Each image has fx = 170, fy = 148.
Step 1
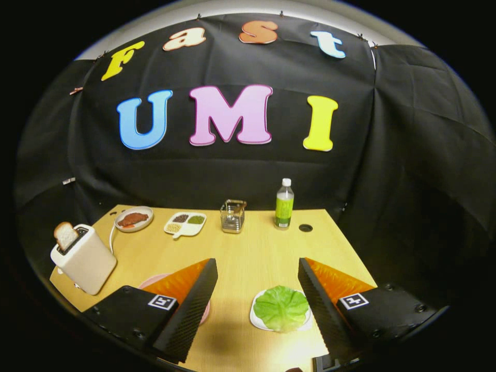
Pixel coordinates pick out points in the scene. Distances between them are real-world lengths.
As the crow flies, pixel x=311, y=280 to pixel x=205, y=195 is 76.8 centimeters.
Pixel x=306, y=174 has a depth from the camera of 79.5 centimeters.
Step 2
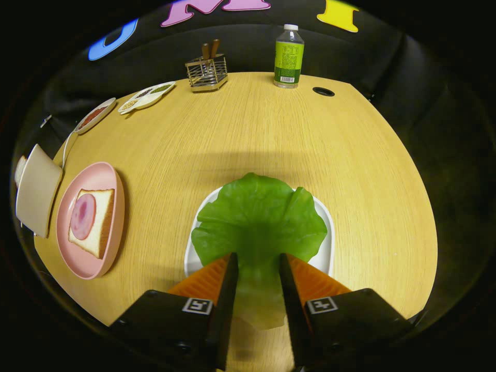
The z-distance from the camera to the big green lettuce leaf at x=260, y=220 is 15.9 centimeters.
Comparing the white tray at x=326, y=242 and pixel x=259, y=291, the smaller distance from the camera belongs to pixel x=259, y=291.
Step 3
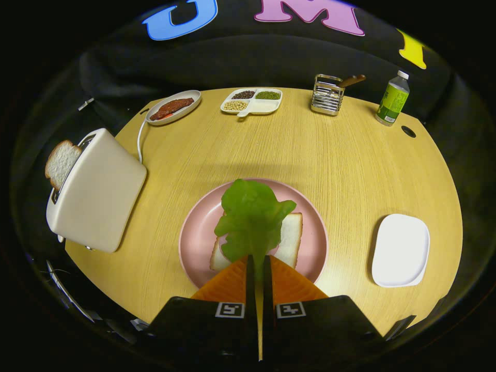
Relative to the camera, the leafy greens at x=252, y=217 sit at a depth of 16.7 centimeters.
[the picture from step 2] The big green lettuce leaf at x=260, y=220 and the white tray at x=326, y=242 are 7.3 centimeters apart.
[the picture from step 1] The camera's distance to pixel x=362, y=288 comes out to 6.8 centimeters.
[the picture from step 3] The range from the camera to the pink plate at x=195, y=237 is 23.2 centimeters.
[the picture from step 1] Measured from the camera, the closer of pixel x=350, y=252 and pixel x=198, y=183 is pixel x=350, y=252.
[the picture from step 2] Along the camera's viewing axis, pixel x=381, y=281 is 11.8 centimeters out.
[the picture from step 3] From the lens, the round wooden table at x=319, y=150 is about 31.5 centimeters away.
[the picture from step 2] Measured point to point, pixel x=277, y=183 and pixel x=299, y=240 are 7.0 centimeters apart.
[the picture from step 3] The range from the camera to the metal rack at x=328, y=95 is 32.6 centimeters.
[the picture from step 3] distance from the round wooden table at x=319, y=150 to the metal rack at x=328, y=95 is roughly 18.2 centimeters
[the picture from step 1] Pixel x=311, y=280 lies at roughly 9.4 centimeters from the camera.
